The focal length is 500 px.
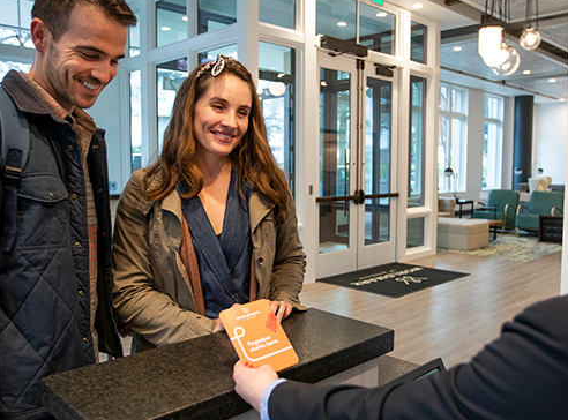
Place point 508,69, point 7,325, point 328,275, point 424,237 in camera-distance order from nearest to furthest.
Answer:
point 7,325 < point 508,69 < point 328,275 < point 424,237

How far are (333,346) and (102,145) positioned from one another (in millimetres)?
771

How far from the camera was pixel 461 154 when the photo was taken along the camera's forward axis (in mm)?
13378

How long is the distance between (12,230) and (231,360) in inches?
19.5

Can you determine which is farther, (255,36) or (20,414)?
(255,36)

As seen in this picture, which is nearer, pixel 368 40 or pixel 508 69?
pixel 508 69

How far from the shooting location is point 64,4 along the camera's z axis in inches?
43.4

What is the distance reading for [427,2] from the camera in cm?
665

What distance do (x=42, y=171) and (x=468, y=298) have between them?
4973mm

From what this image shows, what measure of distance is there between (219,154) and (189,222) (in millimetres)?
233

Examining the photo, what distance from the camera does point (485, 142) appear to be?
582 inches

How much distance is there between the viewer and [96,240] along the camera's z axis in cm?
125

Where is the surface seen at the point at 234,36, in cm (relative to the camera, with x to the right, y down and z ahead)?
(-51, -181, 527)

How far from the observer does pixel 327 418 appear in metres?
0.62

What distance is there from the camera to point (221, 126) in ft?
4.81

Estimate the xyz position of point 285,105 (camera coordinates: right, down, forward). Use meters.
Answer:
(0.02, -1.20, 5.80)

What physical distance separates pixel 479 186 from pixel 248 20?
10552 mm

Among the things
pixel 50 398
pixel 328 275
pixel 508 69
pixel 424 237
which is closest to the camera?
pixel 50 398

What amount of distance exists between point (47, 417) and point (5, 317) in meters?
0.22

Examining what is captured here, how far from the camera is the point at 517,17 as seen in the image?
752 cm

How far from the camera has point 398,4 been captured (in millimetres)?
6751

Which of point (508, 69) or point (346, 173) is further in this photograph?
point (346, 173)

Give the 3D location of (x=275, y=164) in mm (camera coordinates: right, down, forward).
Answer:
(-26, -145, 1609)
